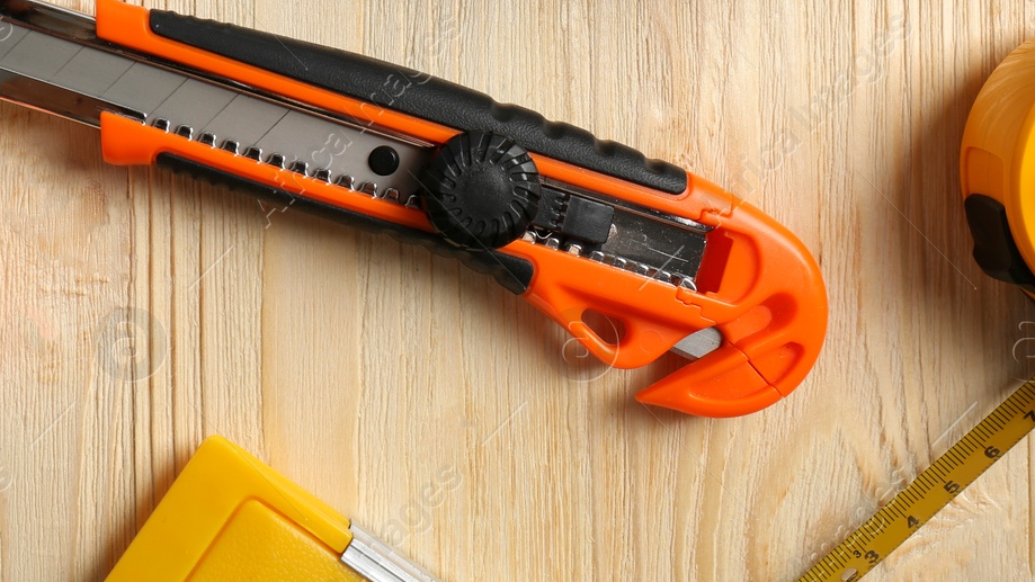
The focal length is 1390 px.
Query: Determine whether the orange tool handle at (545, 276) is narrower than 1 centimetre.
Result: no
Query: In this picture, how far from the camera is the orange tool handle at (545, 276) (cm)?
Result: 24.9
Query: If you stretched a string from the orange tool handle at (545, 276) straight to the black rubber grip at (419, 98), how long would it be (cm)?
Result: 3.9
Query: Check the length of the orange tool handle at (545, 276). (Unit: cm)
Result: 14.3
Query: How far does the camera sit from the black rubber grip at (419, 98) (cm)?
Result: 24.7
